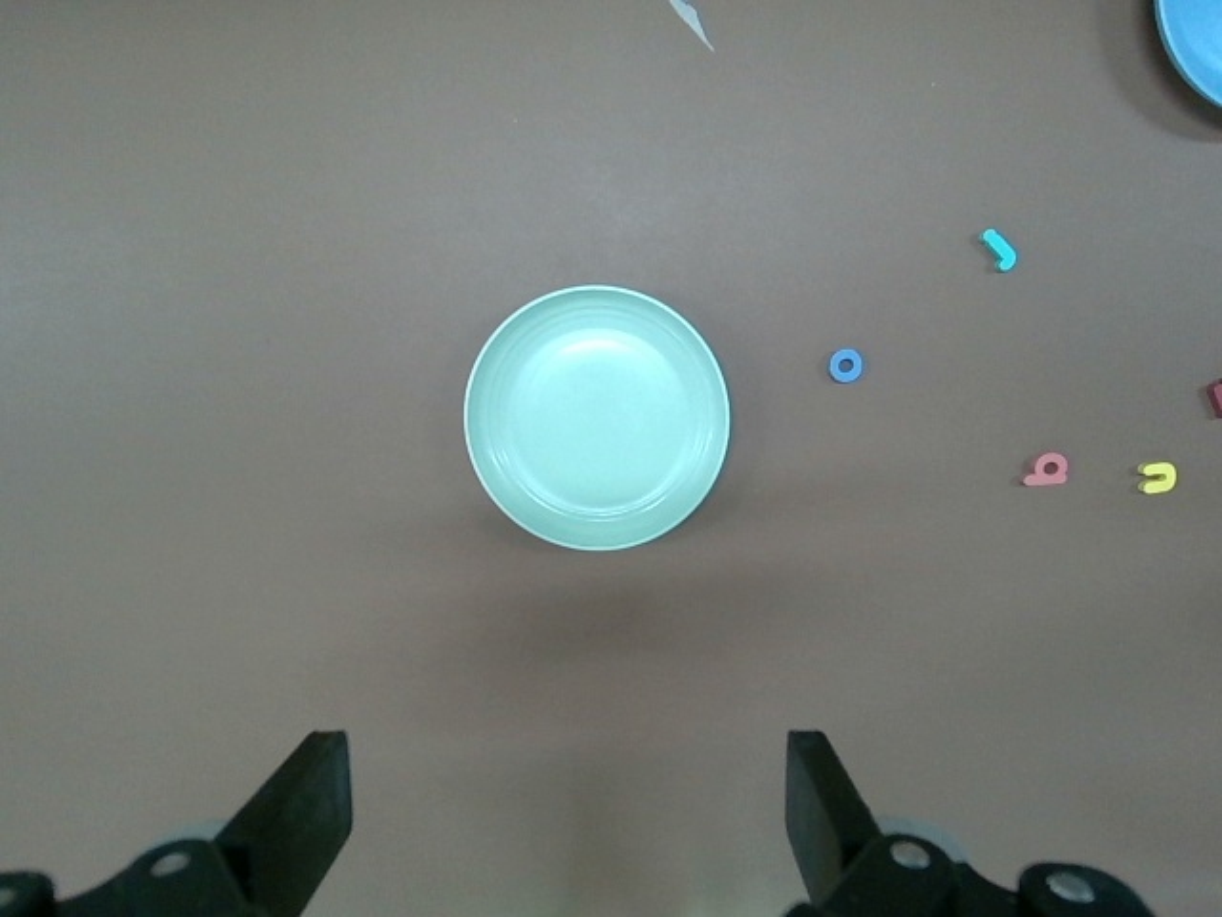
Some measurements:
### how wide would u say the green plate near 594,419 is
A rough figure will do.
8 inches

